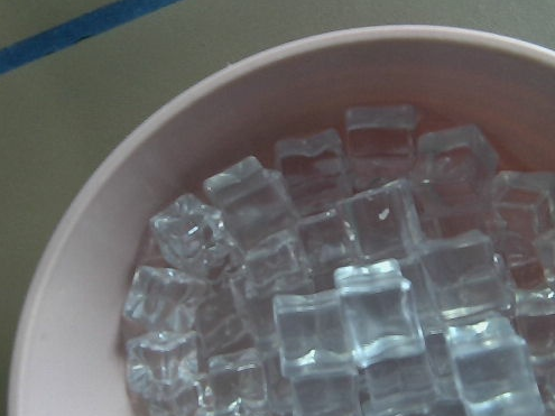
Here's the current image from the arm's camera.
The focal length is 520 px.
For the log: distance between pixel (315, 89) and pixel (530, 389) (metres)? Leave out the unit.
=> 0.102
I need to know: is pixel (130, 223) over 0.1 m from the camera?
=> Yes
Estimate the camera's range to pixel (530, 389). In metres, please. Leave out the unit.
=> 0.137
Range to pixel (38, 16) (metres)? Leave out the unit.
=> 0.233
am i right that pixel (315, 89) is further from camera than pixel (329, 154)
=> No
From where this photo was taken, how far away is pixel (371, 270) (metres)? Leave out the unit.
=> 0.162
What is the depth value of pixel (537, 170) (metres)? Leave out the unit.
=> 0.169
